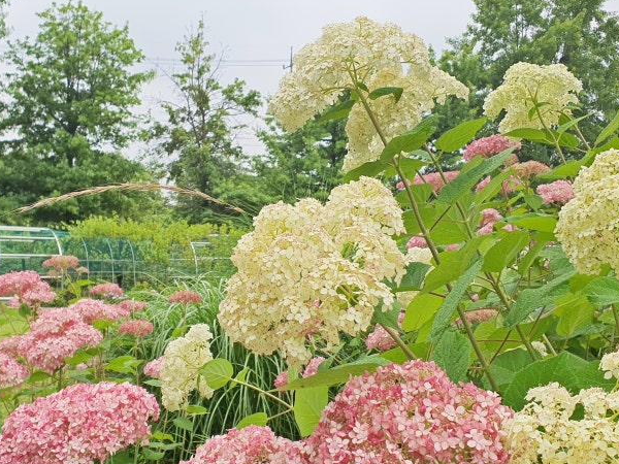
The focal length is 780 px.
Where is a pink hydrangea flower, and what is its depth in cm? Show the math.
Position in the image: (406, 437)
Edges: (305, 460), (512, 415)
Apparent size = √((512 − 305)² + (460 − 415)²) = 212 px
Actual size ≈ 18.8 cm
Depth = focal length × actual size / apparent size = 780 × 18.8 / 212 = 69.2 cm
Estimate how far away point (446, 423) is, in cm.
68.5
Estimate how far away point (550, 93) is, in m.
1.44
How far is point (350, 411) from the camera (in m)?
0.73
